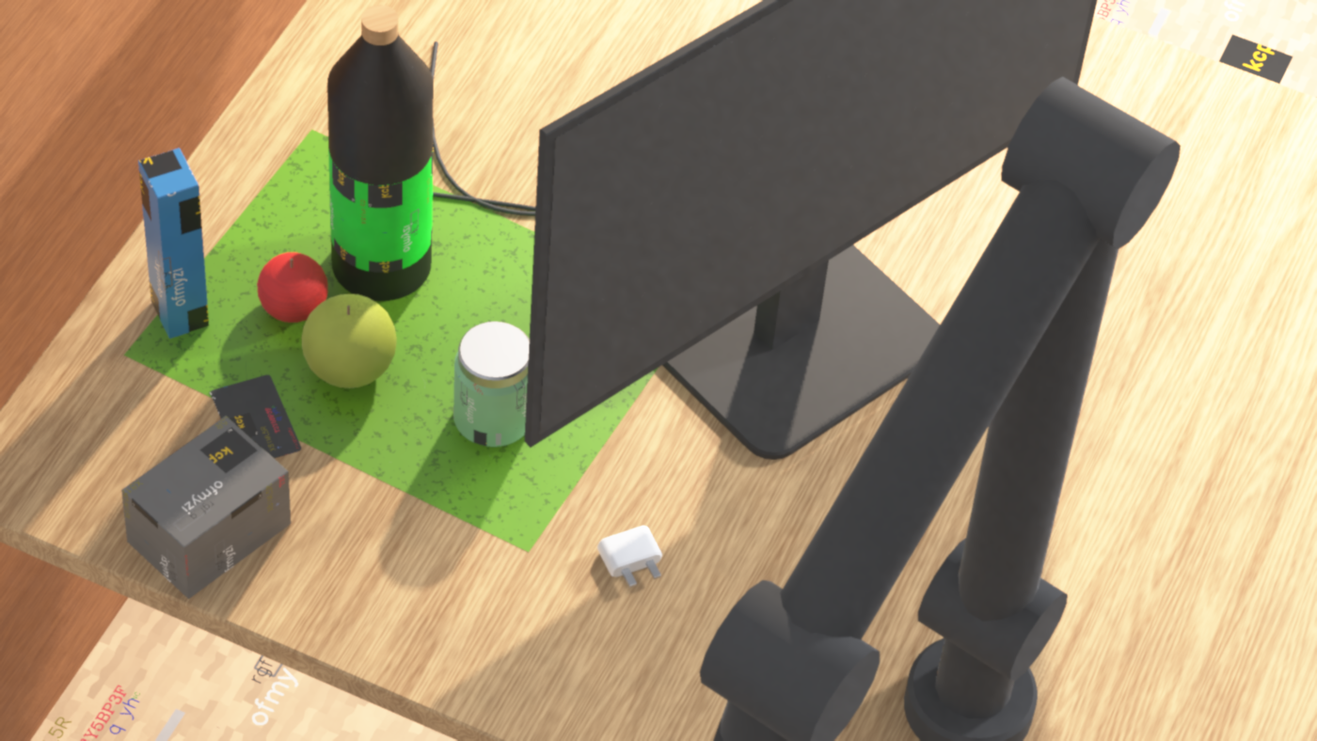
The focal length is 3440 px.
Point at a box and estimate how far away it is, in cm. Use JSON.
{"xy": [207, 507], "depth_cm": 276.4}
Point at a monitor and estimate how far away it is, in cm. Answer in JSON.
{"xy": [770, 204], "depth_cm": 277.7}
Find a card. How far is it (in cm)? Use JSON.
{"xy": [259, 414], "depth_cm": 291.6}
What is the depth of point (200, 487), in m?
2.775
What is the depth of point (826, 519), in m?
2.207
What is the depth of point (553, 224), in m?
2.565
